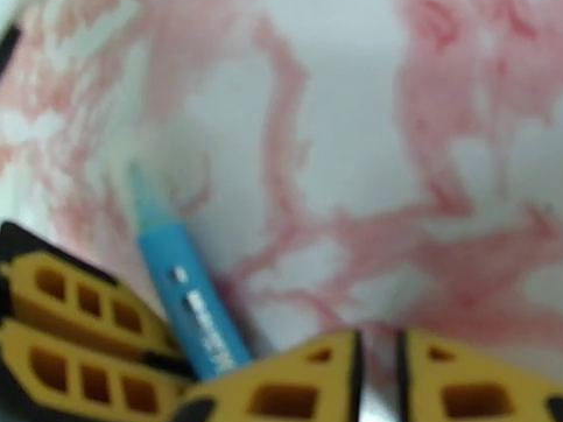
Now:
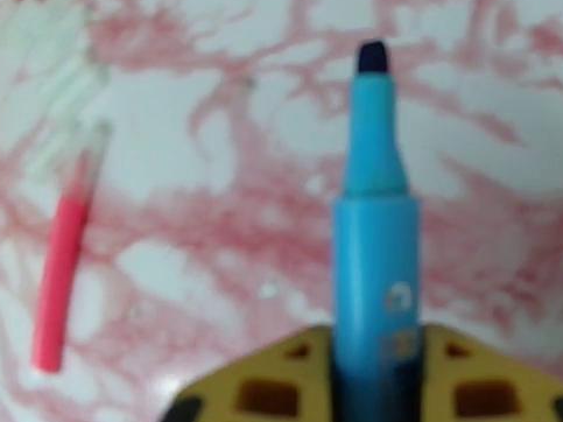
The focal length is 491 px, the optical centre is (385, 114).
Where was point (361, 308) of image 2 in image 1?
moved
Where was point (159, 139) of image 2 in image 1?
hidden
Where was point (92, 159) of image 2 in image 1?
hidden
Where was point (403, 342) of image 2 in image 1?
on the gripper
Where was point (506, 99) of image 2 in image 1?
out of view
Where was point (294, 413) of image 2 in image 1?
on the gripper
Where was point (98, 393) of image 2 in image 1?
out of view
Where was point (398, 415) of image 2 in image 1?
on the gripper
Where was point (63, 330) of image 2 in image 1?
out of view
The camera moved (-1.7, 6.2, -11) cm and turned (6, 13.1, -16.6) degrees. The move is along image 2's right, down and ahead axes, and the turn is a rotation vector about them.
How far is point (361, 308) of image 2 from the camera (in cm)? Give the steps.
In image 1: it moved, so can't triangulate
Depth: about 7.1 cm
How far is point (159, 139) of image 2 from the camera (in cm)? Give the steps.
In image 1: hidden, so can't triangulate
Depth: about 20.5 cm
